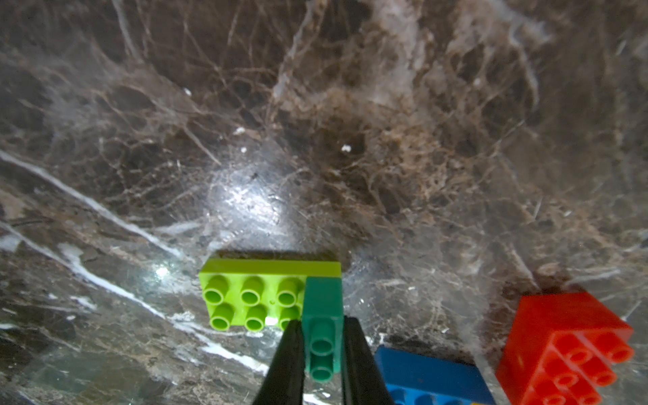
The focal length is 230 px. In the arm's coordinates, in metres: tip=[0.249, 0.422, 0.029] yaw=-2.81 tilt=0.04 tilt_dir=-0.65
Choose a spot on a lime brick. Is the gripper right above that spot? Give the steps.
Lime brick: pixel (252, 298)
Where the gripper would land: (324, 331)
Error right in the picture ≈ -0.033 m
Error up in the picture ≈ 0.006 m
Picture right, in the arm's axes = (cos(yaw), sin(yaw)) = (cos(-2.81), sin(-2.81)) = (-0.946, -0.326)
Picture up, in the arm's axes = (-sin(yaw), cos(yaw)) = (0.326, -0.946)
Move = error right * picture right + error up * picture up = -0.033 * (-0.946, -0.326) + 0.006 * (0.326, -0.946) = (0.033, 0.005) m
Goal = tip + move = (0.249, 0.422) + (0.033, 0.005) = (0.282, 0.427) m
Length of the move = sqrt(0.033^2 + 0.005^2) = 0.033 m
Lined up (within 0.02 m)? 0.033 >= 0.02, so no
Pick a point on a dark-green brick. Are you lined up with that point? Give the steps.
Dark-green brick: pixel (322, 301)
Where the gripper would land: (324, 331)
Error right in the picture ≈ -0.001 m
Error up in the picture ≈ 0.015 m
Picture right, in the arm's axes = (cos(yaw), sin(yaw)) = (cos(-2.81), sin(-2.81)) = (-0.946, -0.326)
Picture up, in the arm's axes = (-sin(yaw), cos(yaw)) = (0.326, -0.946)
Move = error right * picture right + error up * picture up = -0.001 * (-0.946, -0.326) + 0.015 * (0.326, -0.946) = (0.006, -0.014) m
Goal = tip + move = (0.249, 0.422) + (0.006, -0.014) = (0.255, 0.408) m
Length of the move = sqrt(0.006^2 + (-0.014)^2) = 0.015 m
Lined up (within 0.02 m)? 0.015 < 0.02, so yes
